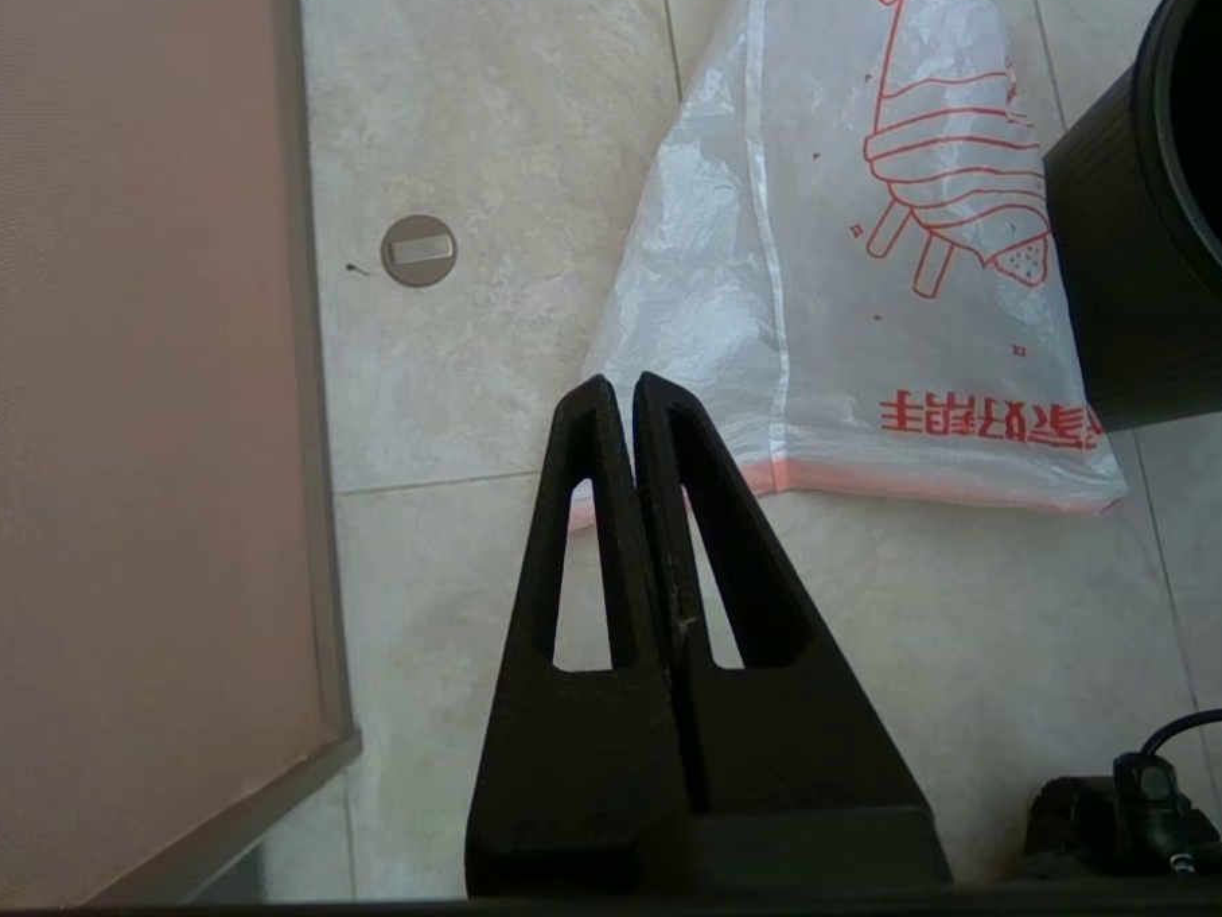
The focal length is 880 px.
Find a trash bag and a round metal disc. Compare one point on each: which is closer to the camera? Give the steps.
Trash bag: at (837, 292), depth ~ 57.5 cm
Round metal disc: at (419, 248), depth ~ 69.7 cm
Compare the depths: 57.5 < 69.7
Closer: trash bag
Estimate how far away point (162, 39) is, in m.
0.462
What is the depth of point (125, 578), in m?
0.368
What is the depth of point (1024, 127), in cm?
50.9
